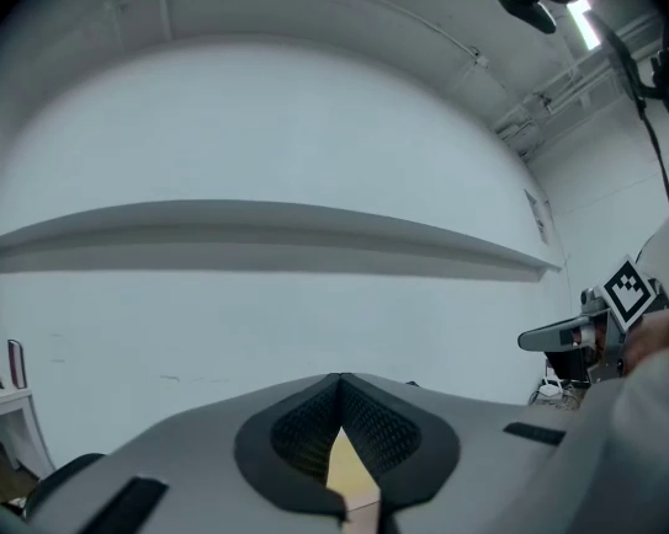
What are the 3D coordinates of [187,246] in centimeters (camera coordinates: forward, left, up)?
(50.3, 46.1, 7.2)

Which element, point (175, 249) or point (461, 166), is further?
point (461, 166)

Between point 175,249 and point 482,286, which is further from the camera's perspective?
point 482,286

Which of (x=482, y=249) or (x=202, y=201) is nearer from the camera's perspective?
(x=202, y=201)

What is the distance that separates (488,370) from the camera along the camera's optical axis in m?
0.753

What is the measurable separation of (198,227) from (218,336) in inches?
13.84

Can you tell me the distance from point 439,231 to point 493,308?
26.07 inches

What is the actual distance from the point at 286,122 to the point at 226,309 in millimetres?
631

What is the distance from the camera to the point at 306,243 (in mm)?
617

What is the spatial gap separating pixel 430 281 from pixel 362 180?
497 millimetres

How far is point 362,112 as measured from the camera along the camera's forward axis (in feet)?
2.183

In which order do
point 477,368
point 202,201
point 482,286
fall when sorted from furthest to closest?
point 482,286
point 477,368
point 202,201

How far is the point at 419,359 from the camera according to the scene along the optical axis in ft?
2.113

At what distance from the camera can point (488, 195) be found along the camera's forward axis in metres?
0.851

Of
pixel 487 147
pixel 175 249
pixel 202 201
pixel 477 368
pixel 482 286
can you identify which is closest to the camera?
pixel 202 201

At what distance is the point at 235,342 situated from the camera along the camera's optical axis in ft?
1.602

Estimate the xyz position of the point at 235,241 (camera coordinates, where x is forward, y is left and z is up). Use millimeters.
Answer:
(552, 311, 84)

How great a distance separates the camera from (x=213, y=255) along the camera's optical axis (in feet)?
1.718

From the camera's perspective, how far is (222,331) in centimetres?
48.4

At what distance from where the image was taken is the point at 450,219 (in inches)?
25.90

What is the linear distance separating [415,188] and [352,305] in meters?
0.485

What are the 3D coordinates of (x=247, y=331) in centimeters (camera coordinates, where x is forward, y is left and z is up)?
(50.5, 26.3, -19.0)

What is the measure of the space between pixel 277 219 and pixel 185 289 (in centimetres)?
35.6
